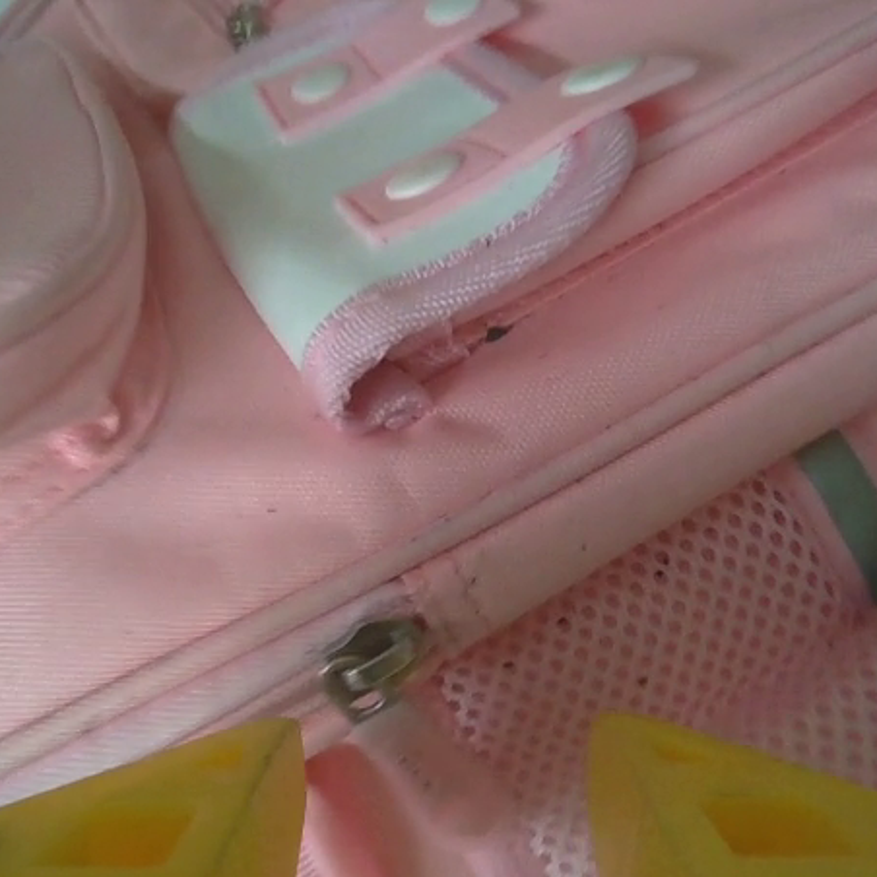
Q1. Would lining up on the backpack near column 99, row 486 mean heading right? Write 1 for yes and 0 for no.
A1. 0

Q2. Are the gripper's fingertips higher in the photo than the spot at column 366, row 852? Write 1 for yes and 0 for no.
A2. 1

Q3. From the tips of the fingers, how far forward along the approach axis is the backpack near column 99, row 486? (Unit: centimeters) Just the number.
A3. 3.9

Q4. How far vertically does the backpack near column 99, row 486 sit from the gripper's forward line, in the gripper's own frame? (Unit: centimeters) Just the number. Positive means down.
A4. -1.7

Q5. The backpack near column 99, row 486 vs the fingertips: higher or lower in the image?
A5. higher

